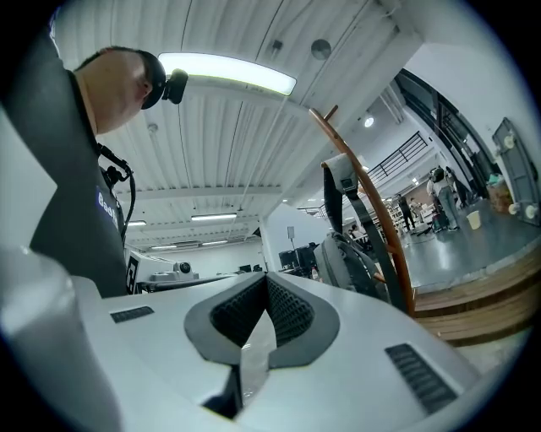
The estimated distance from the surface at <292, 107> to the surface at <359, 168> is 1.5 meters.
The photo places the surface at <316, 231> at a depth of 5.0 meters.
The surface at <270, 188> appears at a camera distance of 3.2 meters.
